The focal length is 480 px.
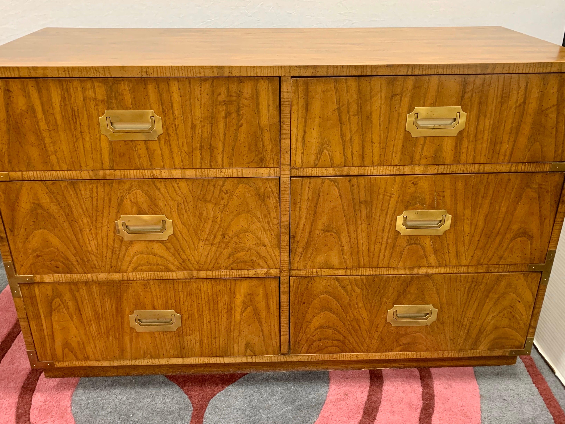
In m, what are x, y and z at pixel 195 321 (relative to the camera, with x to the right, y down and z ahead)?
(-0.19, 0.24, 1.04)

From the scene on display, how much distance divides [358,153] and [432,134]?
0.45 feet

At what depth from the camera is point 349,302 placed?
3.40 feet

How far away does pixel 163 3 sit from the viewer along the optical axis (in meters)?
1.22

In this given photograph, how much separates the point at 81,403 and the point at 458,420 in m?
0.82

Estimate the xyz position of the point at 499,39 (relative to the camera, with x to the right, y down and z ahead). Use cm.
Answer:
(47, -37, 103)

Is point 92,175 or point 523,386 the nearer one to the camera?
point 92,175

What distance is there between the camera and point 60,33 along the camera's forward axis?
1140 millimetres

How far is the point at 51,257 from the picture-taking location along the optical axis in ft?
3.16

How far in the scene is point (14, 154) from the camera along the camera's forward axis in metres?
0.87

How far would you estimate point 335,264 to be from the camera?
100cm

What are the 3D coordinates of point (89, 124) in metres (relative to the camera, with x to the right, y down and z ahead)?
(-0.34, -0.16, 0.85)

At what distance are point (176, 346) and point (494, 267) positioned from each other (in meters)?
0.71

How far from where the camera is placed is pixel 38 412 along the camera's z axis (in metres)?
1.03

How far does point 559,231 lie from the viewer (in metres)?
0.98

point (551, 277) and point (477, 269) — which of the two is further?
point (551, 277)

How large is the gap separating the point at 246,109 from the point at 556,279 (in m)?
0.89

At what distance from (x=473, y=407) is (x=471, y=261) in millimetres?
328

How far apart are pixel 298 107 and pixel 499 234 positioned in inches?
19.3

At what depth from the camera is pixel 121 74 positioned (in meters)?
0.81

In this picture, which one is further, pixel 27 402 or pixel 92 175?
pixel 27 402
